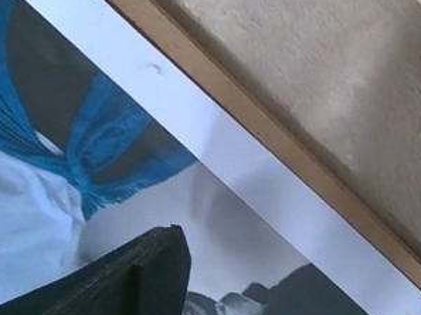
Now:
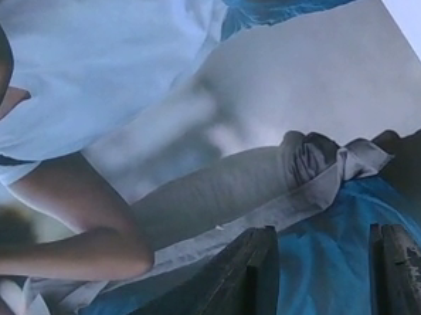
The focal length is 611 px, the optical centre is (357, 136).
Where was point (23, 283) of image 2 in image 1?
out of view
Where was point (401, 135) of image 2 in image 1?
[268, 286]
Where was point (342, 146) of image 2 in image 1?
[218, 301]
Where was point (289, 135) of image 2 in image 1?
hidden
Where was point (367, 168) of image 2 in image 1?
out of view
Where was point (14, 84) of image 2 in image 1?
out of view
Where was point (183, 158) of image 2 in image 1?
out of view
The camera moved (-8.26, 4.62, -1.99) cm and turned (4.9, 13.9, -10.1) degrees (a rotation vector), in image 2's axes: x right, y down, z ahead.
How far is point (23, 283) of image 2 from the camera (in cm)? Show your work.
Same point in image 1: out of view, so can't triangulate
Depth: about 18.5 cm
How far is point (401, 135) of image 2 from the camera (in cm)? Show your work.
Same point in image 1: (268, 286)
Lens distortion: small
Corrected for the turn = (268, 286) rotated by (-4.9, -13.9, 10.1) degrees = (71, 322)
Shift in x = 71 - 401 = -330 px
Pixels from centre = 71 - 357 = -286 px
Depth = (focal length * move right - pixels from centre * move ahead) / shift = (611 * (-8.26) - (-286) * (-1.99)) / (-330) = (-5046.86 - 569.14) / (-330) = -5616 / (-330) = 17.0 cm
